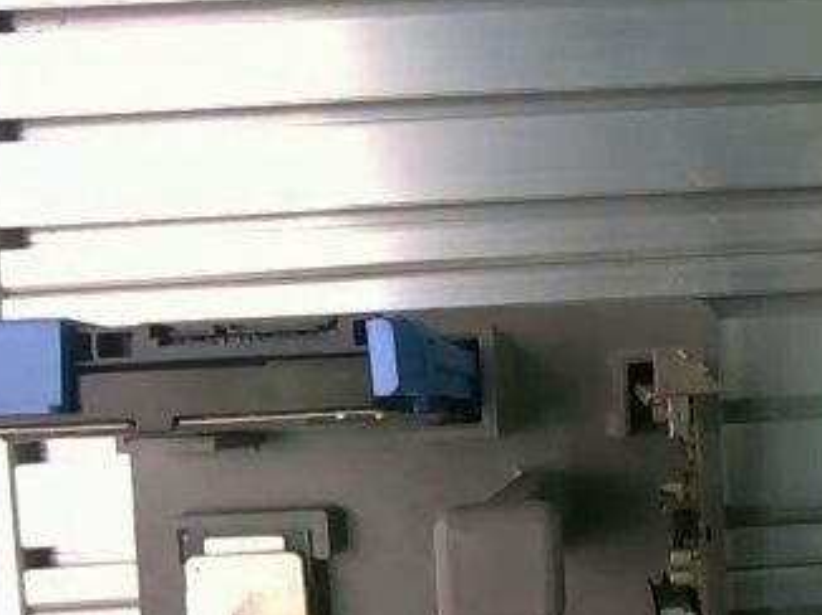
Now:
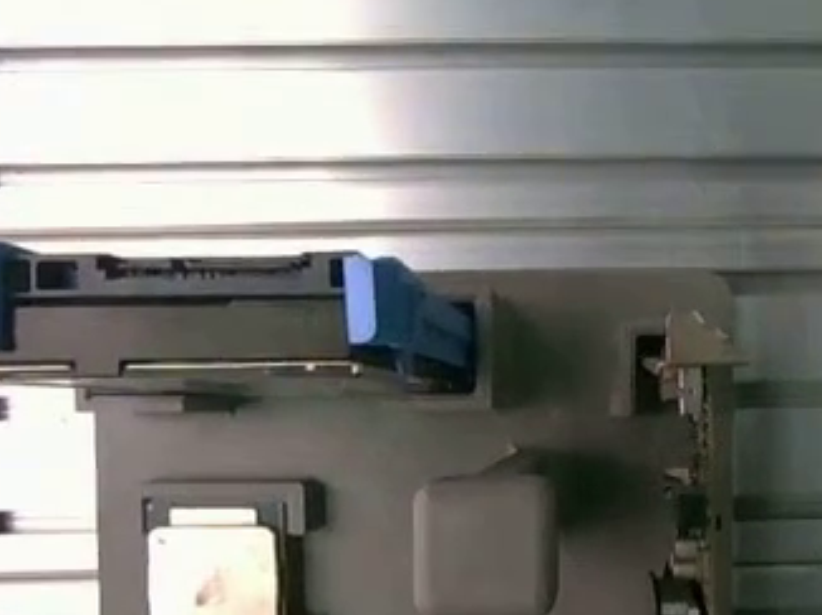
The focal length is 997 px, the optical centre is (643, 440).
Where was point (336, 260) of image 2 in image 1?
[360, 321]
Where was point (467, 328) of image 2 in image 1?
[472, 364]
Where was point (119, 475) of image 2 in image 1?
[156, 509]
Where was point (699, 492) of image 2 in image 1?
[691, 506]
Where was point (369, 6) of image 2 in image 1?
[369, 66]
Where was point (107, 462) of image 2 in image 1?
[144, 498]
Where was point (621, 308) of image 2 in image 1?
[614, 336]
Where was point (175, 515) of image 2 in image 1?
[209, 544]
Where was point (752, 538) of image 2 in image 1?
[744, 543]
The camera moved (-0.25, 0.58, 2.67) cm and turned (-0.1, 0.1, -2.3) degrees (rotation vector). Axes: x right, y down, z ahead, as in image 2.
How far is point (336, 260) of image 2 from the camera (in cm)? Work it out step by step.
In image 1: (360, 321)
Lens distortion: small
With the camera's turn undone = (360, 321) rotated by (0.1, -0.1, 2.3) degrees = (363, 308)
Shift in y = 308 − 260 = 48 px
Pixels from centre = 308 − 440 = -132 px
Depth = (focal length × move down − pixels from centre × move ahead) / shift = (997 × 0.58 − (-132) × 2.67) / 48 = (578.26 − (-352.44)) / 48 = 930.7 / 48 = 19.4 cm
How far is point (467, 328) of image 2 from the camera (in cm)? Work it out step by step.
In image 1: (472, 364)
Lens distortion: small
With the camera's turn undone = (472, 364) rotated by (0.1, -0.1, 2.3) degrees = (473, 355)
Shift in y = 355 − 328 = 27 px
Pixels from centre = 355 − 440 = -85 px
Depth = (focal length × move down − pixels from centre × move ahead) / shift = (997 × 0.58 − (-85) × 2.67) / 27 = (578.26 − (-226.95)) / 27 = 805.21 / 27 = 29.8 cm
